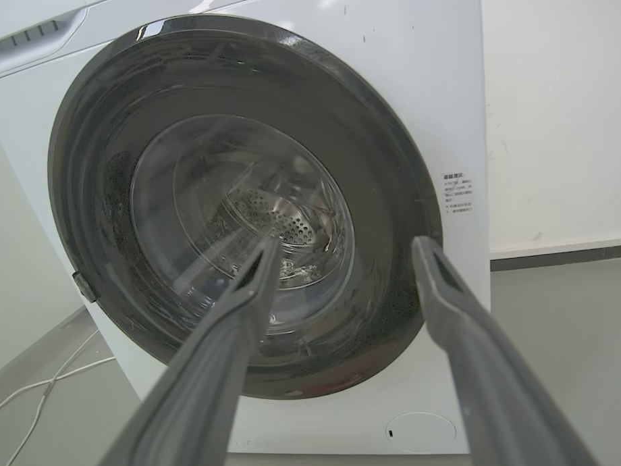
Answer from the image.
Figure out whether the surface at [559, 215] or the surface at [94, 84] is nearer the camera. the surface at [94, 84]
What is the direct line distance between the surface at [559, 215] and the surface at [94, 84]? about 109.1 cm
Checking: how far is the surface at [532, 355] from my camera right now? about 69.8 cm
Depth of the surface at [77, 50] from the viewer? about 42.1 cm
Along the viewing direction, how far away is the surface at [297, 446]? about 63.6 cm
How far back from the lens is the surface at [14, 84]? about 45.1 cm
